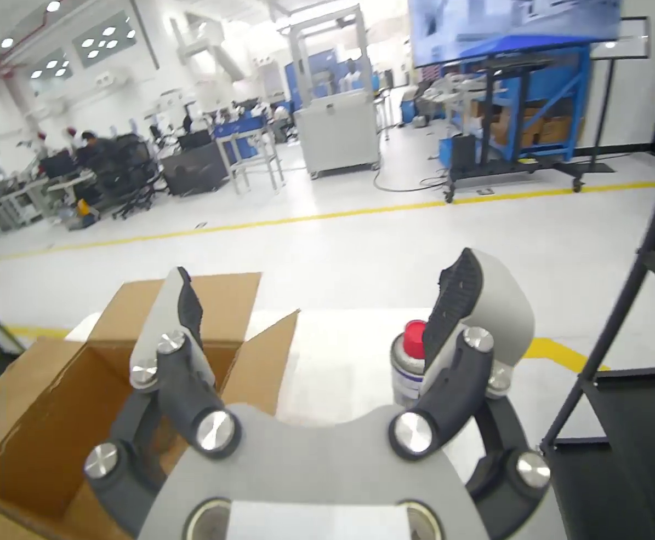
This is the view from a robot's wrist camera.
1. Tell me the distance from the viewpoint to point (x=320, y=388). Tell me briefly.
18 inches or so.
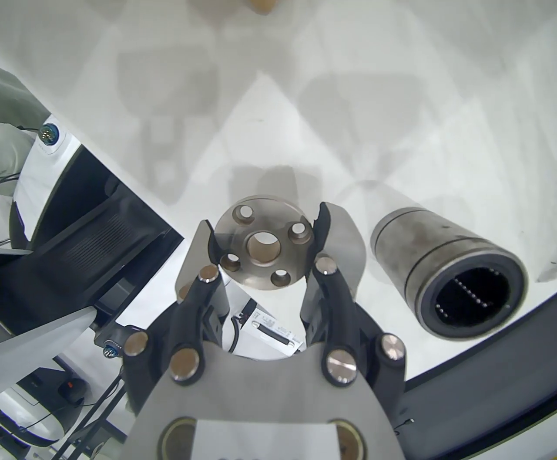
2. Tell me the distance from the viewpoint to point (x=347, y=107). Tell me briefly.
5 inches or so.
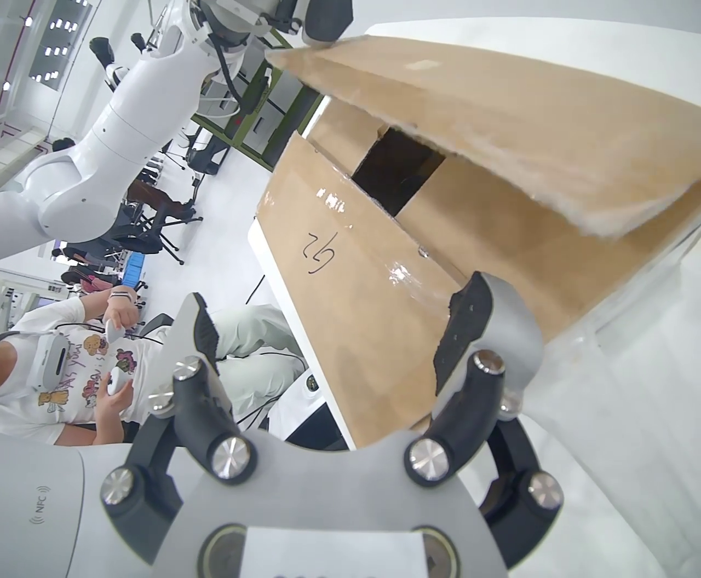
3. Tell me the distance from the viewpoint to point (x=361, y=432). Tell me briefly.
7 inches or so.
